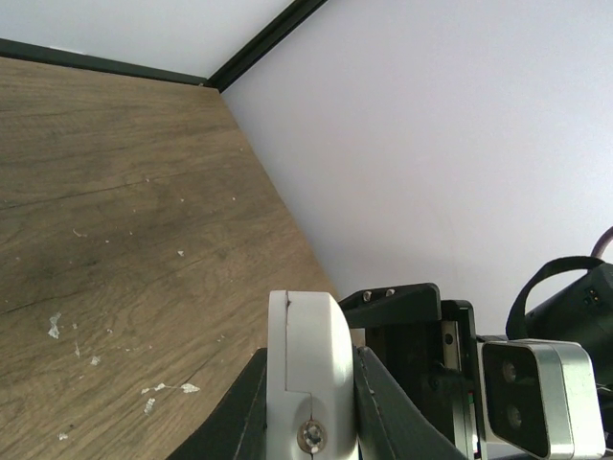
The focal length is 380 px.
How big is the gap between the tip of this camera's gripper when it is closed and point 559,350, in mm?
109

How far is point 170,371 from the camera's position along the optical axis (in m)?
0.392

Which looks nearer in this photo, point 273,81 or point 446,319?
point 446,319

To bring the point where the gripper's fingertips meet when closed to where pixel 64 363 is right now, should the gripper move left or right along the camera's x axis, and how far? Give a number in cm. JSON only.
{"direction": "left", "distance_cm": 21.0}

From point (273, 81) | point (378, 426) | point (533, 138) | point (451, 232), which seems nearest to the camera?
point (378, 426)

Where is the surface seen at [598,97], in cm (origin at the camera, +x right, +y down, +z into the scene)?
(45.4, -21.4, 58.5)

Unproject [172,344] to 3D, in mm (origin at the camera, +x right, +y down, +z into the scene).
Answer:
(-150, 122, 409)

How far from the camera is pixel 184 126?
60.7cm

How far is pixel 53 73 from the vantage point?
1.451ft

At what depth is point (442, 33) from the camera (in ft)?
2.107

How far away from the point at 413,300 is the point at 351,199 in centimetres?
59.1

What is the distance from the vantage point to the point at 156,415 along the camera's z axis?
1.178ft

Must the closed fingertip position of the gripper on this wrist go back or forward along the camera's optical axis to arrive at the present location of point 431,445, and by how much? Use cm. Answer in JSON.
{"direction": "back", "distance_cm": 4.0}

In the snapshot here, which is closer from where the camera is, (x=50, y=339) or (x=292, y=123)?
(x=50, y=339)

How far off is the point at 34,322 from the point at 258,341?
0.273 metres

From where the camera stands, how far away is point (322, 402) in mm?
78

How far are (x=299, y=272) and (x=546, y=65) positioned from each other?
53.7 centimetres

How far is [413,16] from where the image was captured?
25.70 inches

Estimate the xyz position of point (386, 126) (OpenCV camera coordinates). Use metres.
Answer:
(0.145, -0.204, 0.714)

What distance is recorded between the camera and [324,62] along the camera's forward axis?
726 millimetres

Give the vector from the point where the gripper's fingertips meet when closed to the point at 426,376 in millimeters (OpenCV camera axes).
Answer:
(58, 37, 92)

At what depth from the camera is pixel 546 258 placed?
2.189 ft

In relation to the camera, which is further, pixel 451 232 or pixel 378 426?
pixel 451 232

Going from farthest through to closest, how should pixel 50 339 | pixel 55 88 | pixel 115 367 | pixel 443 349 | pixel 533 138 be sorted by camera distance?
pixel 533 138
pixel 55 88
pixel 115 367
pixel 50 339
pixel 443 349

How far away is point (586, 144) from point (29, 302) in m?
0.775

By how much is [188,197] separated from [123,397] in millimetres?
280

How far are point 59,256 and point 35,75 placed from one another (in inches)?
8.90
